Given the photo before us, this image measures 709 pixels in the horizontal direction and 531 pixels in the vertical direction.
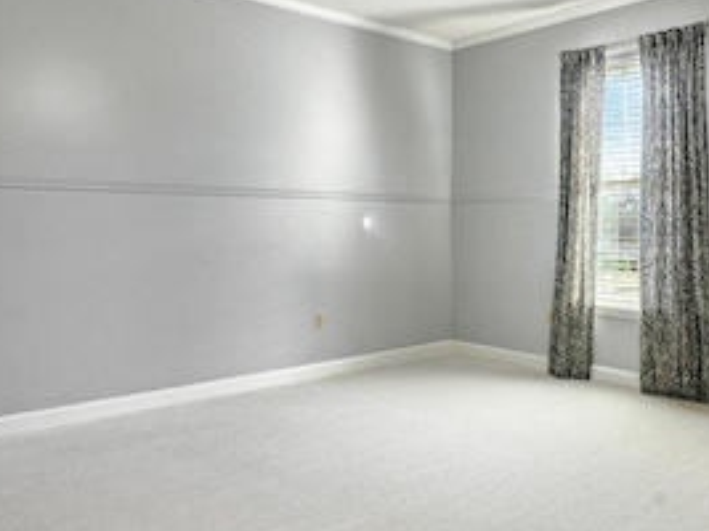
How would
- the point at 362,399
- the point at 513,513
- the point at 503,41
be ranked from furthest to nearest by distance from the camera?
the point at 503,41 → the point at 362,399 → the point at 513,513

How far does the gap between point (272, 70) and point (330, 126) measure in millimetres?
568

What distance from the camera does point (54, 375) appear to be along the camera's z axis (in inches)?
170

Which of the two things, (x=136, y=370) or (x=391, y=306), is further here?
(x=391, y=306)

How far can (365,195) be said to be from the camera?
5.44 meters

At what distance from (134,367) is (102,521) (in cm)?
167

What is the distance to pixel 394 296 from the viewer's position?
5607 mm

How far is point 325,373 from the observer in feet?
17.3

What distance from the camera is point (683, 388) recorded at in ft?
13.2

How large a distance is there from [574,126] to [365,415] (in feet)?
7.83

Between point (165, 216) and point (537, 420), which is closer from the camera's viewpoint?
point (537, 420)

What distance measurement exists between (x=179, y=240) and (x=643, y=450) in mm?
3000

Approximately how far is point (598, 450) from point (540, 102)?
2.75 metres

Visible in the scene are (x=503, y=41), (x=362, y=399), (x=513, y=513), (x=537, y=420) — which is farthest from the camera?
(x=503, y=41)

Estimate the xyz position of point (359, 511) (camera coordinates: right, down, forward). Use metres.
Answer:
(0.06, 0.92, 2.82)

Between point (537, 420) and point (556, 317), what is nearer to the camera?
point (537, 420)

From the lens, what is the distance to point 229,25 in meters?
4.78

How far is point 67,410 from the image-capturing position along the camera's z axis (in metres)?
4.34

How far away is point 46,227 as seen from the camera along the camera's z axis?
14.1 feet

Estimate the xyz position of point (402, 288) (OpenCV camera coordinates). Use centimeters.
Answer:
(43, 17, 565)

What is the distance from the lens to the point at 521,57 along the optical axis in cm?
518

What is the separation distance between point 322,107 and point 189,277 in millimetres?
1505

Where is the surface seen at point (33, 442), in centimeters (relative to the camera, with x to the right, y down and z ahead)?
(-151, 85, 403)
